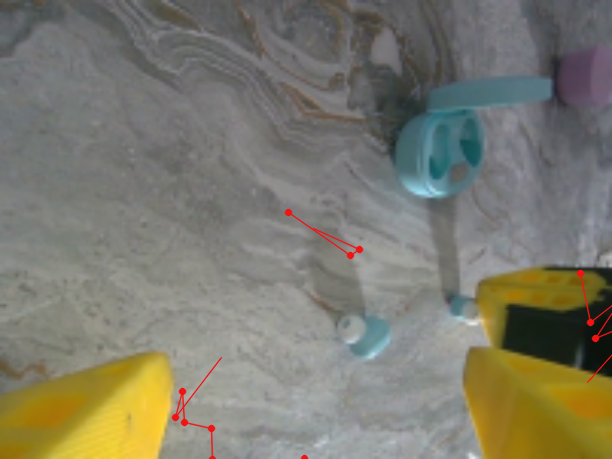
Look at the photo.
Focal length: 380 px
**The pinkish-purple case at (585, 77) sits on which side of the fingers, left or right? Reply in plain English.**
I'd say right.

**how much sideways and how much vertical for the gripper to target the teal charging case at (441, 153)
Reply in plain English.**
Jog 5.8 centimetres to the right and 2.9 centimetres up.

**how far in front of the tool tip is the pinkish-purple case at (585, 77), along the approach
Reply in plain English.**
Approx. 22.5 centimetres.

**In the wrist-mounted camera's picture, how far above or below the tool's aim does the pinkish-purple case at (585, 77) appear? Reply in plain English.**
You need 5.6 centimetres up.

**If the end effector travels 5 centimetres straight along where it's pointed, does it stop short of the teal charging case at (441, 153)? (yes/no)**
Yes

